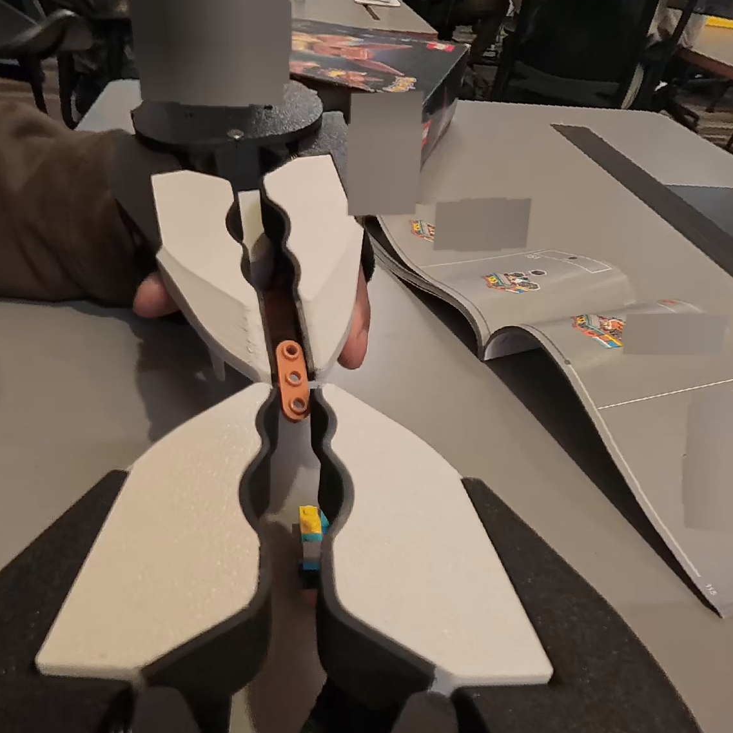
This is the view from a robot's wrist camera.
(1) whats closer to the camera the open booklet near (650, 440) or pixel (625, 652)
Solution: Pixel (625, 652)
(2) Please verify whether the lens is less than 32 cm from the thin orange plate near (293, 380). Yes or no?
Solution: Yes
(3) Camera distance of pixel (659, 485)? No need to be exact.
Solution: About 25 cm
